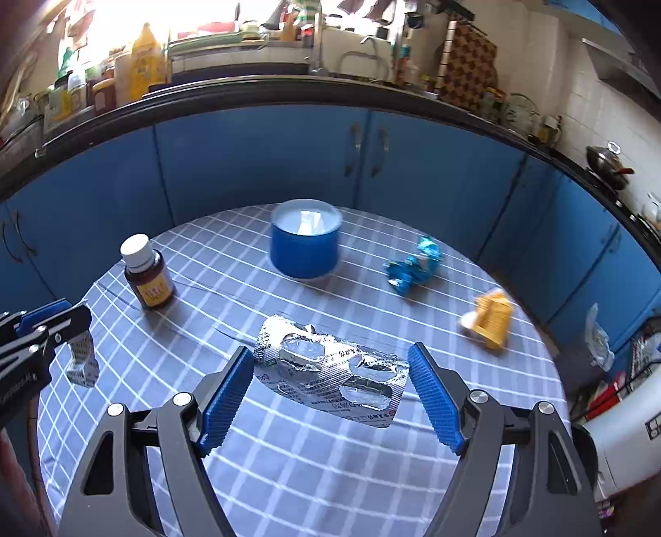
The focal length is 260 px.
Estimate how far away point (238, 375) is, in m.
0.090
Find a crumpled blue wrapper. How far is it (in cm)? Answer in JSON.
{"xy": [413, 267], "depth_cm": 25.7}
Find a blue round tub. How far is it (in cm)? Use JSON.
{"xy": [305, 244], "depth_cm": 23.7}
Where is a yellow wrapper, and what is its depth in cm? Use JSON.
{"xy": [492, 320], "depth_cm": 21.7}
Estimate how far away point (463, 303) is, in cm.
26.5
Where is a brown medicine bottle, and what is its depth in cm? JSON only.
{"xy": [147, 277], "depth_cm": 18.6}
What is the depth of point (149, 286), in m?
0.191
